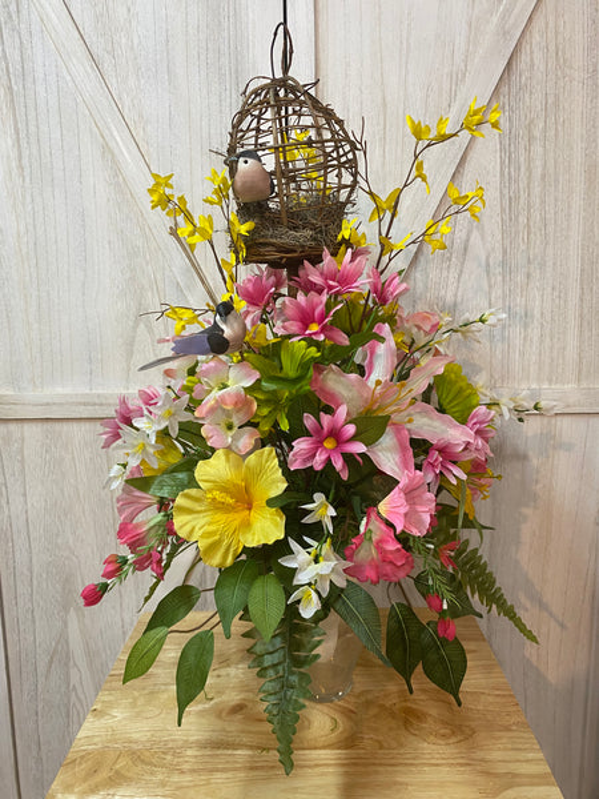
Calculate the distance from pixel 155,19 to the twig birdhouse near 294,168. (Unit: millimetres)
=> 400
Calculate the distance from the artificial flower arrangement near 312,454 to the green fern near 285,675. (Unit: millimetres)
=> 233
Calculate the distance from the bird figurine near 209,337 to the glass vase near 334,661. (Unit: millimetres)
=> 447
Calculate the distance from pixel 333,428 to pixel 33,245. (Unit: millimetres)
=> 697
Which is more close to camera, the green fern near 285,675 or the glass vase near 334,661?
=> green fern
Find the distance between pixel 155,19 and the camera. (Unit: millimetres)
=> 1095
